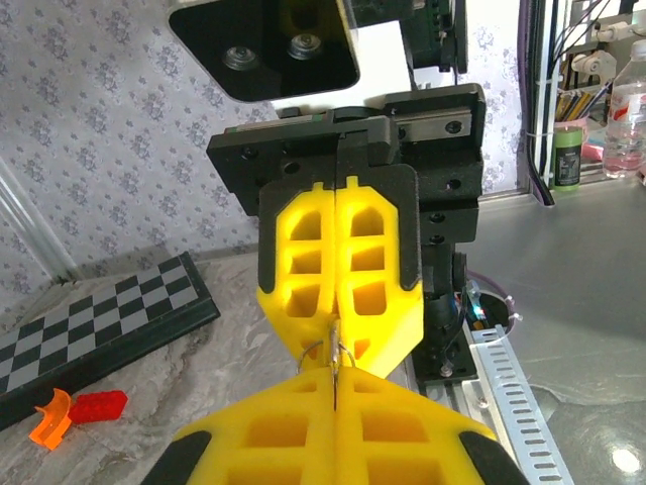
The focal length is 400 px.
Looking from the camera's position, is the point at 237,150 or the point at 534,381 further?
the point at 534,381

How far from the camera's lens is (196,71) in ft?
2.21

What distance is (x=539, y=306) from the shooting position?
0.52m

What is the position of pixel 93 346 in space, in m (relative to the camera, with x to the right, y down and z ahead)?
(-0.346, 0.152, 0.579)

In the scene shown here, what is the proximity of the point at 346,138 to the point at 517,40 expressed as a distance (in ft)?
2.11

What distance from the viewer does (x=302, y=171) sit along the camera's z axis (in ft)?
0.44

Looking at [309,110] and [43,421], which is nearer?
[309,110]

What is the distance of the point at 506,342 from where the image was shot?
486 mm

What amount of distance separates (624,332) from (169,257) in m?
0.83

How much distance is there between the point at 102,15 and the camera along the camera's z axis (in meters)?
0.63

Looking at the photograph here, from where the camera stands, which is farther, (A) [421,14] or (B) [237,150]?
(A) [421,14]

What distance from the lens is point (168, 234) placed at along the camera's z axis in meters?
0.86

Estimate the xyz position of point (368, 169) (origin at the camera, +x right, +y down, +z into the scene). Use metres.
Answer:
(0.013, -0.024, 0.127)

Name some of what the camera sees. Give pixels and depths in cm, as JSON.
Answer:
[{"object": "black-and-white chessboard", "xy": [91, 323], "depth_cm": 62.6}]

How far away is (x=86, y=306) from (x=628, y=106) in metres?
0.97

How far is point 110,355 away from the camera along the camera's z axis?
22.58 inches

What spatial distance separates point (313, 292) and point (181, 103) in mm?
689

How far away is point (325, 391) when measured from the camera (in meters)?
0.08
